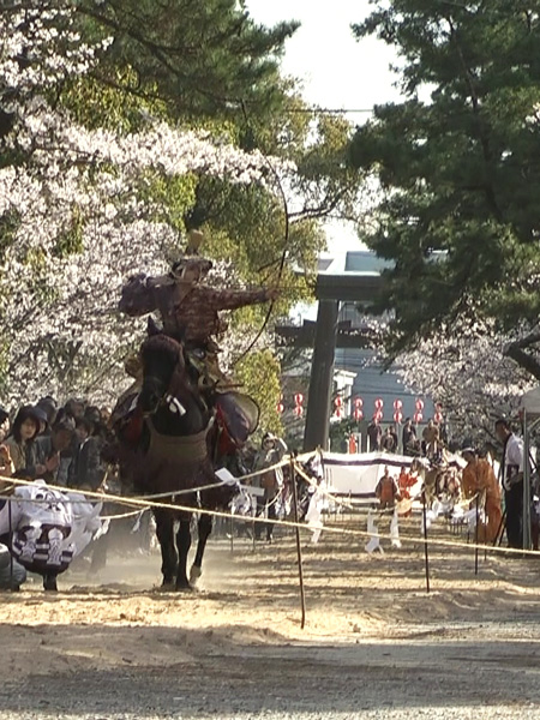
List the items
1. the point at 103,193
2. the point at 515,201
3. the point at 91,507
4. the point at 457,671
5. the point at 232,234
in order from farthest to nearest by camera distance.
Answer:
the point at 232,234 → the point at 103,193 → the point at 515,201 → the point at 91,507 → the point at 457,671

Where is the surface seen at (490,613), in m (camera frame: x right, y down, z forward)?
(1.78, 2.05, 16.25)

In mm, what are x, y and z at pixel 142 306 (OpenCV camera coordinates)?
(-1092, -456, 17188)

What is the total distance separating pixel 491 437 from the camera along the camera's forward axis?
5981cm

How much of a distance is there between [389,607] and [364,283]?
119ft

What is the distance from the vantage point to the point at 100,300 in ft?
114

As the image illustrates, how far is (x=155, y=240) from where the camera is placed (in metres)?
35.6

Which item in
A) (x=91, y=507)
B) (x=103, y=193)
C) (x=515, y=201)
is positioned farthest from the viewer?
(x=103, y=193)

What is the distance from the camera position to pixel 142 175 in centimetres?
3353

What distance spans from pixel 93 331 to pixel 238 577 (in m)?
15.7

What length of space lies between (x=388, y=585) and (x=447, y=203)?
28.8 ft

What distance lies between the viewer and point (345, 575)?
21.2 metres

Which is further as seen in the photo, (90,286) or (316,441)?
(316,441)

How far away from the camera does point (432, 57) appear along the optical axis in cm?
2614

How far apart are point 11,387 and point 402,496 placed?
22.5ft

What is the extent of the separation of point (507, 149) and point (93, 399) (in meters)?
17.6

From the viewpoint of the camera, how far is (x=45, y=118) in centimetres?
2975

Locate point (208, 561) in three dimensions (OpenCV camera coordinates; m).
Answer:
(-0.69, 2.26, 22.61)

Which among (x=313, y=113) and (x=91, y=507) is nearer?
(x=91, y=507)

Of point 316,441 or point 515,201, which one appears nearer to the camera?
point 515,201

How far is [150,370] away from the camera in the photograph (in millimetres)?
15969

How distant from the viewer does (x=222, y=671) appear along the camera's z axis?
35.9ft

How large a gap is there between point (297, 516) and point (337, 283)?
130 ft
